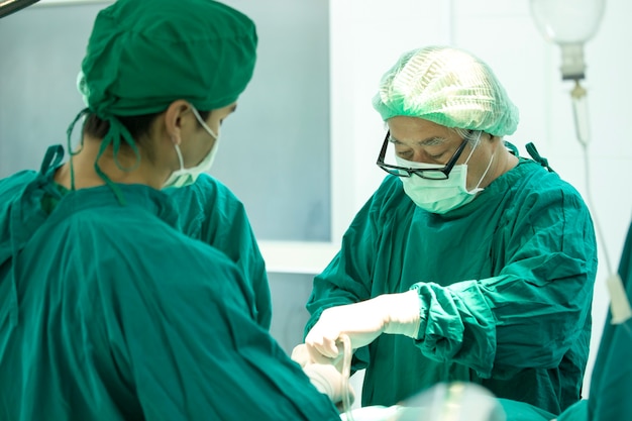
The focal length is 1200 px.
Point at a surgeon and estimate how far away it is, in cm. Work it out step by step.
Location: (459, 249)
Endpoints: (441, 46), (468, 380)
Span in pixels = sqrt((468 - 441)^2 + (380 - 46)^2) = 335 px
True span ≈ 56.7 cm
Distance from the camera = focal length * true span / span in pixels = 1200 * 56.7 / 335 = 203.1 cm
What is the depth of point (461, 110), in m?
2.01
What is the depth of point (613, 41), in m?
2.66
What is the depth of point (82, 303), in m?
1.53
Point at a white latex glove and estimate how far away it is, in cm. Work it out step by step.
Location: (364, 322)
Endpoints: (305, 340), (420, 305)
Span in pixels = sqrt((420 - 305)^2 + (340 - 305)^2) = 120 px
True span ≈ 19.3 cm
Distance from the camera = focal length * true span / span in pixels = 1200 * 19.3 / 120 = 193.0 cm
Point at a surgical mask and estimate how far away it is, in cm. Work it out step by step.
Location: (440, 188)
Endpoints: (404, 188), (480, 185)
Span in pixels = sqrt((480 - 404)^2 + (188 - 185)^2) = 76 px
True span ≈ 13.0 cm
Distance from the camera = focal length * true span / span in pixels = 1200 * 13.0 / 76 = 205.3 cm
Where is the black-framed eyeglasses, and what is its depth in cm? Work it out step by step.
Location: (419, 172)
Endpoints: (376, 163), (453, 166)
Span in pixels = sqrt((453 - 376)^2 + (166 - 163)^2) = 77 px
True span ≈ 13.3 cm
Distance from the camera = focal length * true span / span in pixels = 1200 * 13.3 / 77 = 207.3 cm
